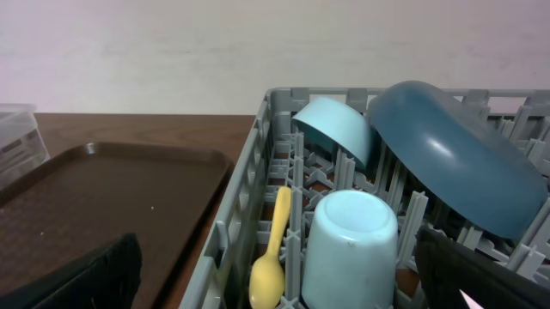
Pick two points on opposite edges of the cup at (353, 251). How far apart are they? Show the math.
Real size ≈ 6.1 cm
Opposite edges: (307, 247), (396, 255)
Size in the image = √((396 - 307)² + (255 - 247)²) = 89 px
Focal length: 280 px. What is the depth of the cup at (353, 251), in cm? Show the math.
Distance from the camera = focal length · real size / size in the image = 280 · 6.1 / 89 = 19.2 cm
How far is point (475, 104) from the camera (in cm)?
44.4
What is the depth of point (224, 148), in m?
0.500
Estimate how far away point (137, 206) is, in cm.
37.0
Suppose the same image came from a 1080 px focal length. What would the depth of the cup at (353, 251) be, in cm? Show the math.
Distance from the camera = focal length · real size / size in the image = 1080 · 6.1 / 89 = 74.0 cm
